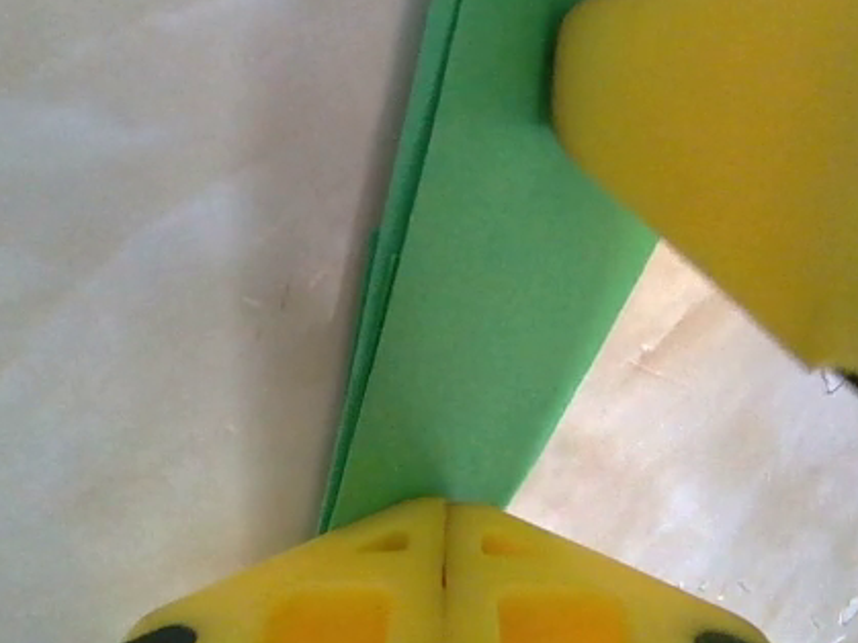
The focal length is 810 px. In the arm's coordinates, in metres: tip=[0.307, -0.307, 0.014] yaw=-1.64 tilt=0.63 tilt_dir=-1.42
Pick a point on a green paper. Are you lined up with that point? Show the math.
Green paper: at (512, 162)
Where the gripper would land if lowered vertically: (436, 537)
Offset right in the image ~ 0.008 m
Offset up in the image ~ 0.045 m
Image right, in the arm's axes = (cos(yaw), sin(yaw)) = (cos(-1.64), sin(-1.64)) = (-0.069, -0.998)
Image up, in the arm's axes = (-sin(yaw), cos(yaw)) = (0.998, -0.069)
Move = offset right * image right + offset up * image up = 0.008 * (-0.069, -0.998) + 0.045 * (0.998, -0.069) = (0.044, -0.011) m
New position = tip + move = (0.307, -0.307) + (0.044, -0.011) = (0.351, -0.318) m
Length of the move = sqrt(0.044**2 + (-0.011)**2) = 0.045 m
Lined up (within 0.02 m)? 0.045 >= 0.02, so no
